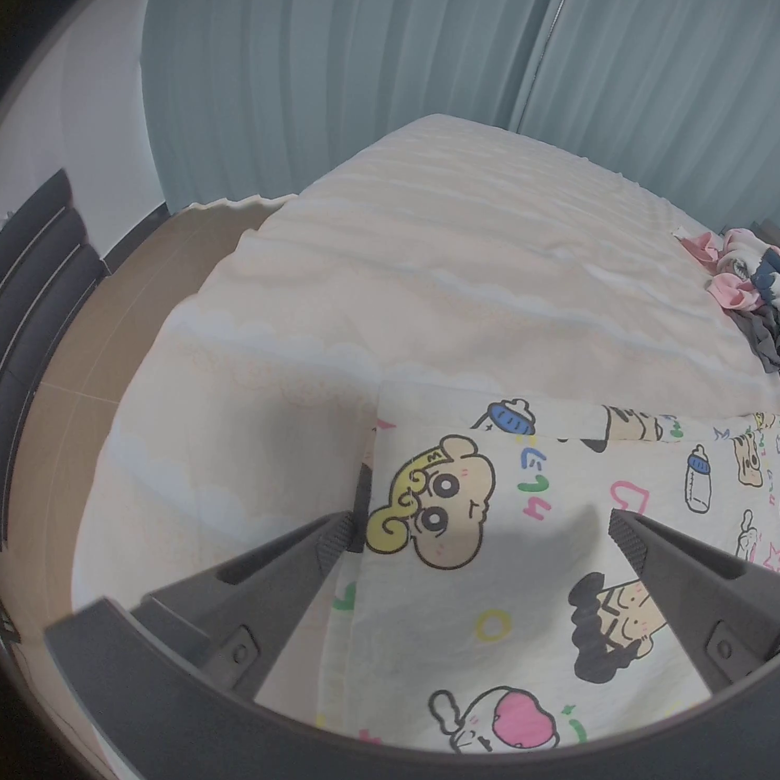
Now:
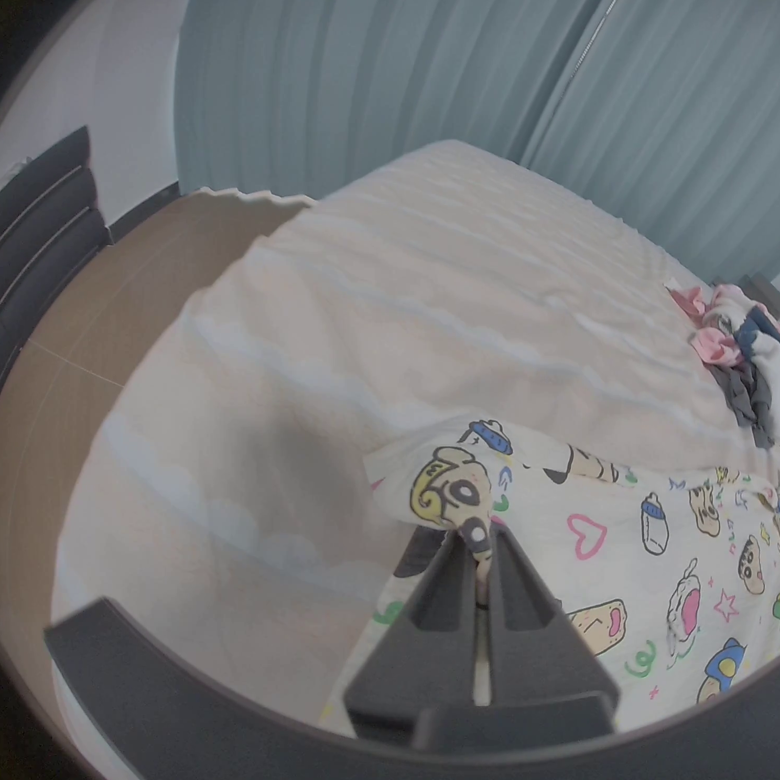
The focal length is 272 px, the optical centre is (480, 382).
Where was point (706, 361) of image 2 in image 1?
[726, 307]
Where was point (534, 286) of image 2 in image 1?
[537, 240]
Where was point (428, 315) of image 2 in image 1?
[427, 277]
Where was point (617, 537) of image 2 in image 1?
[660, 500]
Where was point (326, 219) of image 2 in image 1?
[313, 202]
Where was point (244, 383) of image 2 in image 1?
[238, 370]
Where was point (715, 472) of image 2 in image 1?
[753, 418]
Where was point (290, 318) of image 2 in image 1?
[281, 299]
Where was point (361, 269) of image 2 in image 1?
[351, 242]
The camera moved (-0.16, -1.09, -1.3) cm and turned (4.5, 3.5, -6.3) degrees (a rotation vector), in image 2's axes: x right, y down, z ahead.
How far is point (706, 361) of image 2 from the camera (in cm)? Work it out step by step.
Same point in image 1: (726, 307)
Lens distortion: too large to triangulate
Depth ≈ 31.7 cm
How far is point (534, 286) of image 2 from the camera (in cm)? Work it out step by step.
Same point in image 1: (537, 240)
Lens distortion: too large to triangulate
Depth ≈ 24.2 cm
